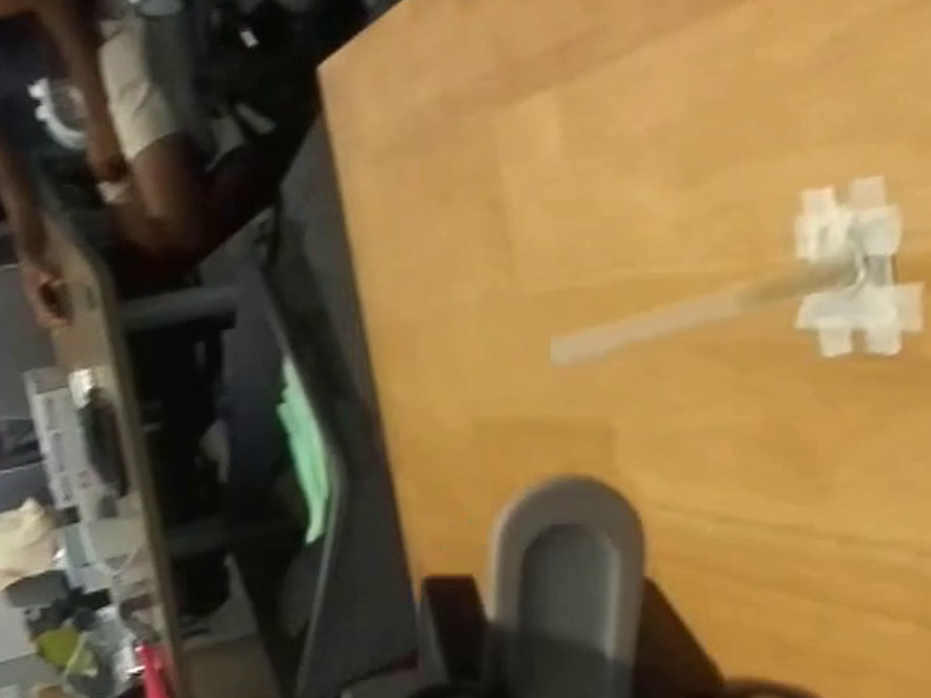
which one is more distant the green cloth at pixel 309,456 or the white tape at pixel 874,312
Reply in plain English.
The green cloth is farther.

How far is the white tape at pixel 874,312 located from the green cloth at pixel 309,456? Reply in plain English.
About 1.79 meters apart.

